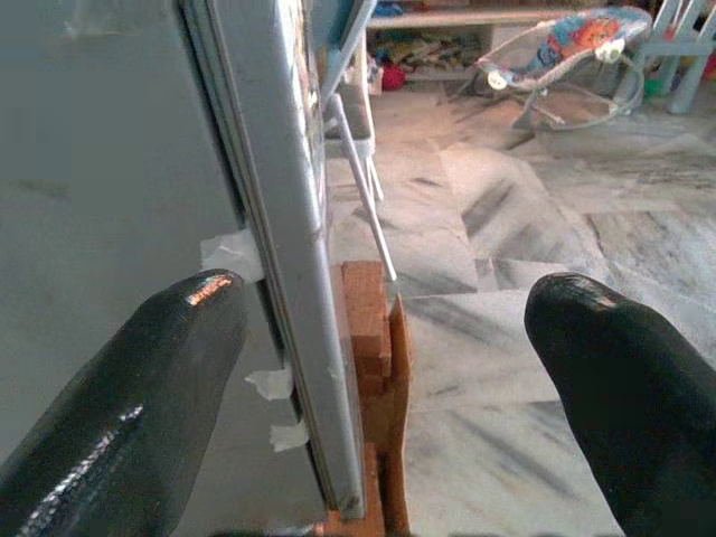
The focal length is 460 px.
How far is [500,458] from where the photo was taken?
0.833 m

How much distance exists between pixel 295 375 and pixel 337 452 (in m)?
0.138

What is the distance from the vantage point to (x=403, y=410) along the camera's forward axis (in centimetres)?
82.6

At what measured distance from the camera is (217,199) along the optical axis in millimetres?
221

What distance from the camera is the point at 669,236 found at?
1277 millimetres

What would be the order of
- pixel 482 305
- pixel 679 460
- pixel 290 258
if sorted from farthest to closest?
1. pixel 482 305
2. pixel 290 258
3. pixel 679 460

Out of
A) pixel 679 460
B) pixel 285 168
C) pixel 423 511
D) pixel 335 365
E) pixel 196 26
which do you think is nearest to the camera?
pixel 679 460

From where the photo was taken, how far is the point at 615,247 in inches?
49.02

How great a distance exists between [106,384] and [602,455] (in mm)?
79

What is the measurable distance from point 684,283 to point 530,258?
0.373 m

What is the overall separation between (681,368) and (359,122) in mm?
999

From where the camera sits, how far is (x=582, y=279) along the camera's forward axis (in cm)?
8.8

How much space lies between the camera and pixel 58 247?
0.768 ft

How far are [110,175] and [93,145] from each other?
0.015 meters

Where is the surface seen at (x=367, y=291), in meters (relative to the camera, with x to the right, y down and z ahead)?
(0.016, 0.042, 0.889)

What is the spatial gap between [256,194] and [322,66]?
0.702 metres

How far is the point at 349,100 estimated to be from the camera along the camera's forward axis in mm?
1086

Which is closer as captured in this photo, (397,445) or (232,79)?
(232,79)

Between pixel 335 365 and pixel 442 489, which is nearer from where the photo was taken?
pixel 335 365

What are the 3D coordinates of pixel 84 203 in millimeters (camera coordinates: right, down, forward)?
(-131, -32, 216)

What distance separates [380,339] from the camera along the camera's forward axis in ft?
2.685

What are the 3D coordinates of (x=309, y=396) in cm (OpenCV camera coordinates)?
(-3.9, 9.9, 35.4)

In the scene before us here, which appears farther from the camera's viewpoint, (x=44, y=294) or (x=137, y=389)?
(x=44, y=294)
